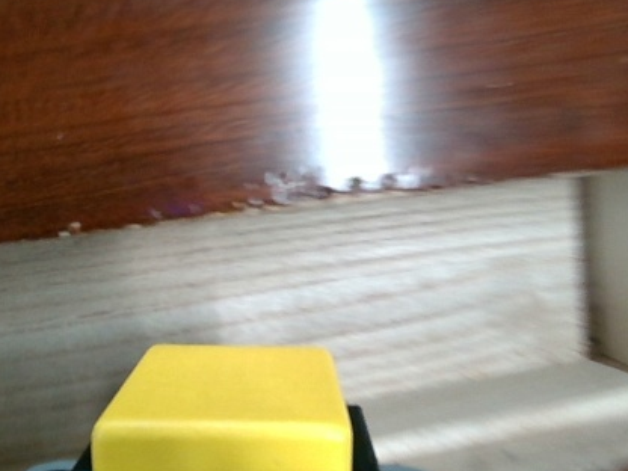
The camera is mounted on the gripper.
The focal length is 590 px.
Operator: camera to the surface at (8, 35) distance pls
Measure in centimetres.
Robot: 14.1 centimetres
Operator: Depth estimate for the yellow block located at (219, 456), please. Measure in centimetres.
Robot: 11.9 centimetres
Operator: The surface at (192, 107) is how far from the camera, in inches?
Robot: 6.0 inches
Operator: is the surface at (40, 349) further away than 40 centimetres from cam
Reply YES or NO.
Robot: NO
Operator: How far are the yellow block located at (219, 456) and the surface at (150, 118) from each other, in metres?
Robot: 0.085 metres
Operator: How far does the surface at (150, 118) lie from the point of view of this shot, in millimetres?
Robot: 149 millimetres
